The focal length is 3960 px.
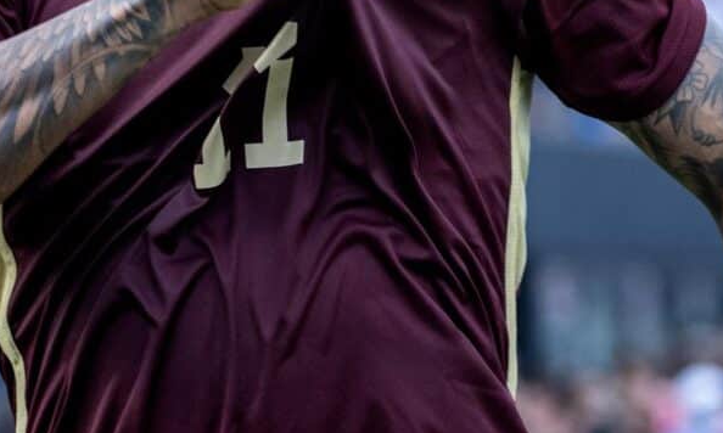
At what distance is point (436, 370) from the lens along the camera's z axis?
16.7 ft

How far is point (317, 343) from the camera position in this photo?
5.06m

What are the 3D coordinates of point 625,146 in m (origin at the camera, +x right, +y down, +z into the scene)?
(1.78, -0.47, 26.72)

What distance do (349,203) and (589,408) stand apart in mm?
18414

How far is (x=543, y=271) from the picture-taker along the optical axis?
1150 inches

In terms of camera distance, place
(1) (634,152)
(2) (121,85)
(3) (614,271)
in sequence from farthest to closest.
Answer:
(3) (614,271), (1) (634,152), (2) (121,85)

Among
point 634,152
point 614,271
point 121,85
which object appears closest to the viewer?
point 121,85

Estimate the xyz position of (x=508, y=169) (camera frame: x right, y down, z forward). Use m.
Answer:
(0.20, -0.06, 5.48)

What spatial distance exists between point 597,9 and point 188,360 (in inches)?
31.0

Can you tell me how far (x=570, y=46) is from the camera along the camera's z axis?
17.9 feet

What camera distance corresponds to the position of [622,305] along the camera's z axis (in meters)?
31.4

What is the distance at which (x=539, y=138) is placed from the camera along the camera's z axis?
25655 mm

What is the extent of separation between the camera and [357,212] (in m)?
5.18

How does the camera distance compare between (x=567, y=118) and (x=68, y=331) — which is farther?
(x=567, y=118)

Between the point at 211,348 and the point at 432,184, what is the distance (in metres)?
0.40

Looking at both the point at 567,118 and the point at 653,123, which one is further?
the point at 567,118

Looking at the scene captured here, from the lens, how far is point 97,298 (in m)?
5.17

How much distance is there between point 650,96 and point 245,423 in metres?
0.84

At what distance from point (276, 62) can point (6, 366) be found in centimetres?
61

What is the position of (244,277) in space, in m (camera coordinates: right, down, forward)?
(-0.15, 0.08, 5.09)

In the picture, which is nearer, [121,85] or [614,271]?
[121,85]

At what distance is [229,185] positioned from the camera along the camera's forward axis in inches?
204

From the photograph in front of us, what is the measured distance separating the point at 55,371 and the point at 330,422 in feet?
1.46
